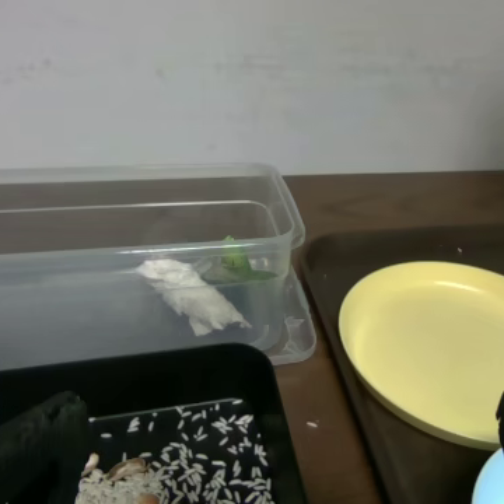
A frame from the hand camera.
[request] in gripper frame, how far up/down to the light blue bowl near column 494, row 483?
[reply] 11.6 centimetres down
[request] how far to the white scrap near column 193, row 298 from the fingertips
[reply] 20.8 centimetres
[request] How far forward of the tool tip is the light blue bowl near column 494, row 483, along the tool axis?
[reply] 7.0 centimetres
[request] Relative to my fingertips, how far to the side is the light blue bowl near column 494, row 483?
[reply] 9.5 centimetres to the right
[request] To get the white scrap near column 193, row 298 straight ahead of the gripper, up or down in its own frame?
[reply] down
